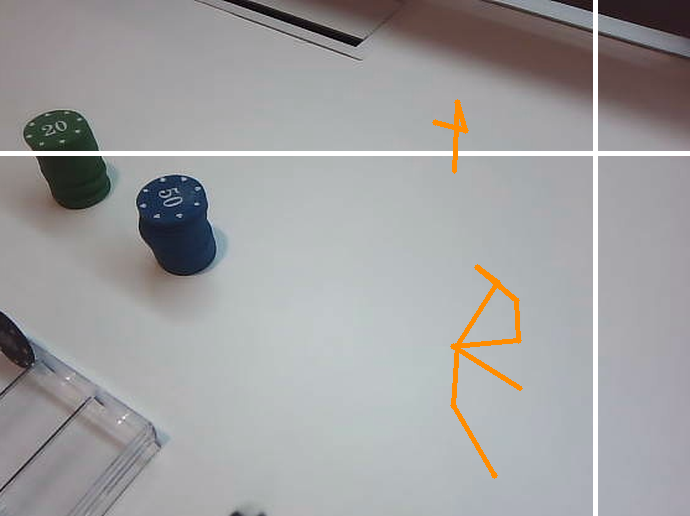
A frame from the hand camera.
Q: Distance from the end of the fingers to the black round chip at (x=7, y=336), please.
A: 25.0 centimetres
